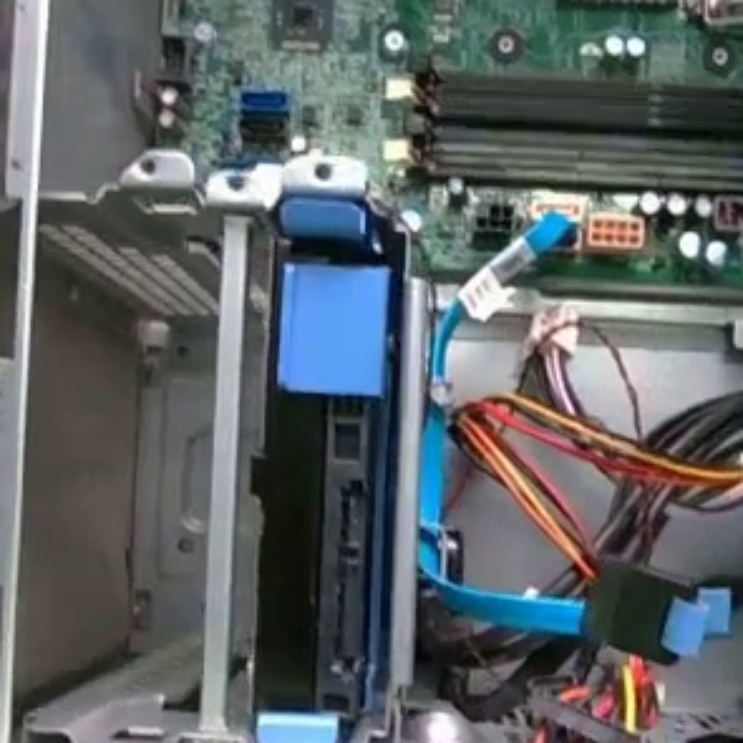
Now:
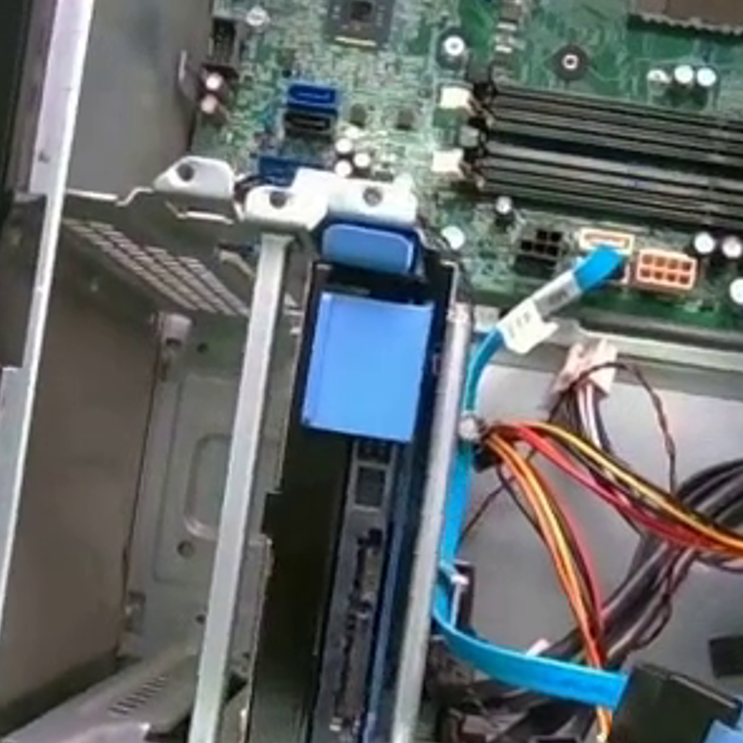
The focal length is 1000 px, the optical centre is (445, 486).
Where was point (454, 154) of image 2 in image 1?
[404, 142]
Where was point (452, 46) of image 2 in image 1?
[392, 41]
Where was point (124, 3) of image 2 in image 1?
[77, 27]
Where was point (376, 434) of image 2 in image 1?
[348, 391]
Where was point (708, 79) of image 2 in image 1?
[639, 48]
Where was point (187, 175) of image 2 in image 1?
[150, 168]
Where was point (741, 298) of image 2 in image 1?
[691, 252]
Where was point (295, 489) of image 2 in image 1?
[278, 451]
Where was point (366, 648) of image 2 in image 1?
[359, 595]
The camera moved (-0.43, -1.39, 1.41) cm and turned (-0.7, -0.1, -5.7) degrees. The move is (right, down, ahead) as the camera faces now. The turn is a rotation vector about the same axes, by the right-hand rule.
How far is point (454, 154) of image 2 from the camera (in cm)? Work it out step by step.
In image 1: (404, 142)
Lens distortion: small
Corrected for the turn = (404, 142) rotated by (0.7, 0.1, 5.7) degrees = (441, 126)
Disparity in y = 126 − 154 = -28 px
Pixels from centre = 126 − 486 = -360 px
Depth = (focal length × move down − pixels from centre × move ahead) ÷ disparity = (1000 × (-1.39) − (-360) × 1.41) ÷ (-28) = (-1390 − (-507.6)) ÷ (-28) = -882.4 ÷ (-28) = 31.5 cm
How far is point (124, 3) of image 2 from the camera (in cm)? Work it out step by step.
In image 1: (77, 27)
Lens distortion: small
Corrected for the turn = (77, 27) rotated by (0.7, 0.1, 5.7) degrees = (125, -22)
Disparity in y = -22 − 3 = -25 px
Pixels from centre = -22 − 486 = -508 px
Depth = (focal length × move down − pixels from centre × move ahead) ÷ disparity = (1000 × (-1.39) − (-508) × 1.41) ÷ (-25) = (-1390 − (-716.28)) ÷ (-25) = -673.72 ÷ (-25) = 26.9 cm
